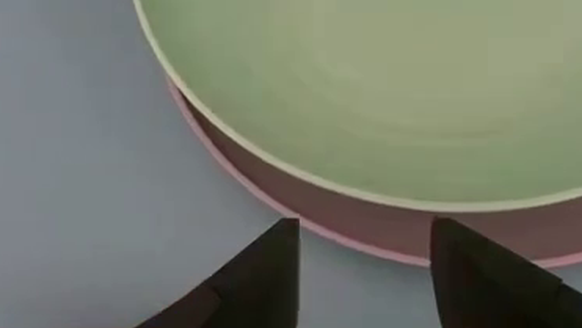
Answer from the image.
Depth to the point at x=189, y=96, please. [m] The camera is 0.174 meters from the point at x=189, y=96.
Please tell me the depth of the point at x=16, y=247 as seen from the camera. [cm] Looks like 21.6 centimeters.
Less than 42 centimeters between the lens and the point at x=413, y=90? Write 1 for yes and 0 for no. 1
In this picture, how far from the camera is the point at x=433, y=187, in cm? 17.0 centimeters from the camera.
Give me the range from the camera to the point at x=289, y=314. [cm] 8.8 centimeters.
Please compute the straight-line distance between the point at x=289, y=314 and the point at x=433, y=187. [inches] I'd say 3.8 inches.
